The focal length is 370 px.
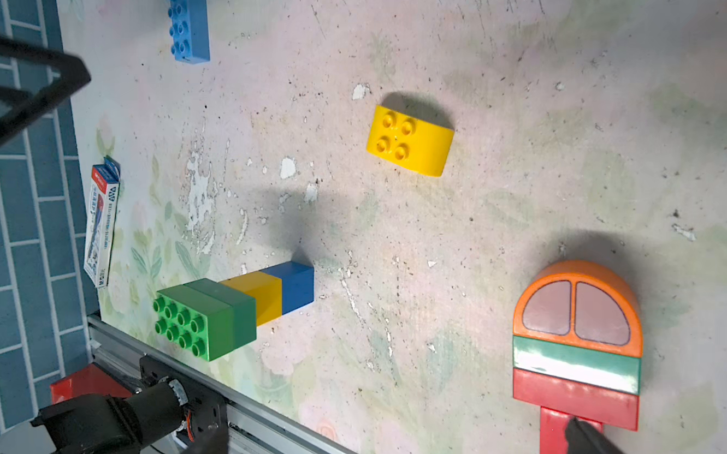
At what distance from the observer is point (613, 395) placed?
18.0 cm

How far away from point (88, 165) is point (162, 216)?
0.225 metres

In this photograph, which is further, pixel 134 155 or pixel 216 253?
pixel 134 155

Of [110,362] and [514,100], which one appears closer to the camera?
[514,100]

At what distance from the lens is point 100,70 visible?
0.556m

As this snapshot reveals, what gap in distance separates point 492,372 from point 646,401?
0.289ft

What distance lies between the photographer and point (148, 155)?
0.503 meters

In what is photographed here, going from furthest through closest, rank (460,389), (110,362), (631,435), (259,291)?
(110,362) > (259,291) > (460,389) > (631,435)

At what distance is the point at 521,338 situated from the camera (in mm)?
204

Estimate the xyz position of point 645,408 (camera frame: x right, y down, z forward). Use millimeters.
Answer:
(161, 96, 199)

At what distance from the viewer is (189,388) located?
494 millimetres

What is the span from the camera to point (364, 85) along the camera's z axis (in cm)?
28.8

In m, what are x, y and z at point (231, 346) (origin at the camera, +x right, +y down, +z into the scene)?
(-0.091, 0.078, 0.266)

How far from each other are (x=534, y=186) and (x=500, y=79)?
2.58 inches

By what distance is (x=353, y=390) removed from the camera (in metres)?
0.336

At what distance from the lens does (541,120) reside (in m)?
0.215

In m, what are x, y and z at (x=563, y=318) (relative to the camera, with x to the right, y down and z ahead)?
(0.108, 0.046, 0.190)

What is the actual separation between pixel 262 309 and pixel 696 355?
0.278 meters

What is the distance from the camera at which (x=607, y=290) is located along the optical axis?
177 mm

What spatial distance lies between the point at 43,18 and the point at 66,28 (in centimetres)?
6.2

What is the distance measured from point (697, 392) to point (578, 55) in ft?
0.594

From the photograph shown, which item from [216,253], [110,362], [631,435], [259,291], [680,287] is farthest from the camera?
[110,362]

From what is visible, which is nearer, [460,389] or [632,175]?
[632,175]
